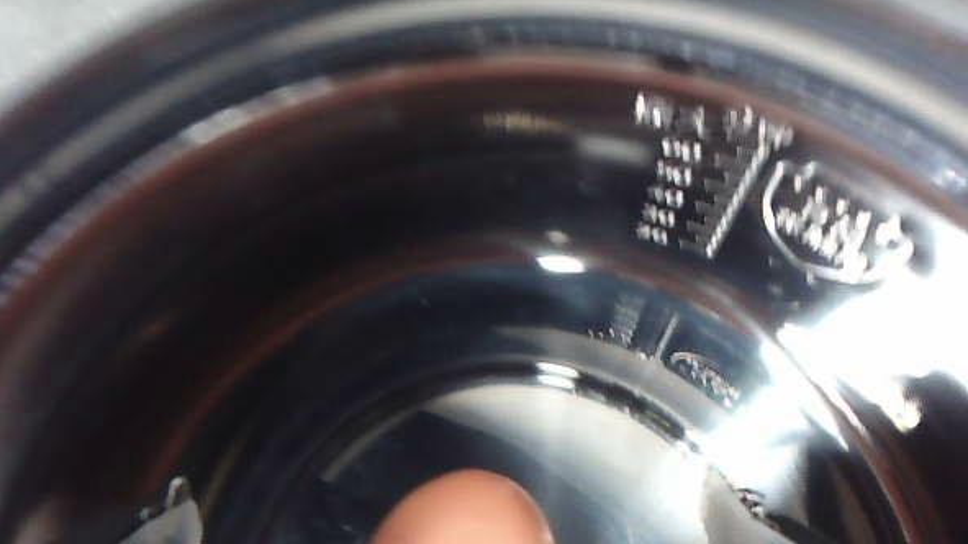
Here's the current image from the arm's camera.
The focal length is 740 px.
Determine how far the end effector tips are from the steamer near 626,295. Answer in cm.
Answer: 6.6 cm
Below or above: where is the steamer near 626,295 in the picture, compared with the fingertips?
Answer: above
